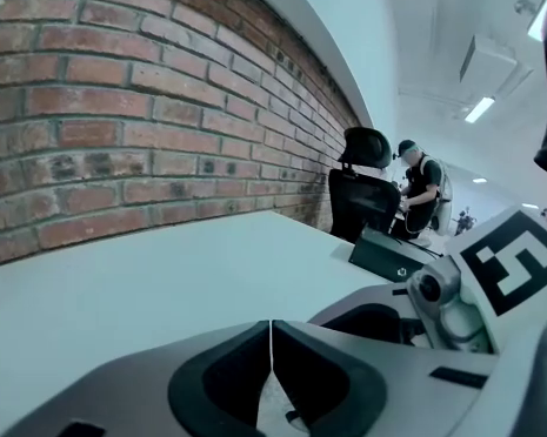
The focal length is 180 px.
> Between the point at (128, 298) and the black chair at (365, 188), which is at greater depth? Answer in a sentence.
In this photo, of the point at (128, 298) and the black chair at (365, 188), the more distant one is the black chair at (365, 188).
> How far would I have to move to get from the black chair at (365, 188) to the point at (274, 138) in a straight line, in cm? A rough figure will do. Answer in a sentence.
The real-world distance between the black chair at (365, 188) and the point at (274, 138) is approximately 50 centimeters.
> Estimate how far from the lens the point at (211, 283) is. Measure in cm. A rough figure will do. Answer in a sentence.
Along the camera's viewing axis, the point at (211, 283) is 26 centimeters out.
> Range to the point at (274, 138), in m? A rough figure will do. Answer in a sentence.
Relative to the camera, the point at (274, 138) sits at a depth of 0.62 meters.
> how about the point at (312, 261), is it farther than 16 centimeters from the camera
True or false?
True
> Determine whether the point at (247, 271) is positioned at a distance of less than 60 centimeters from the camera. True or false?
True
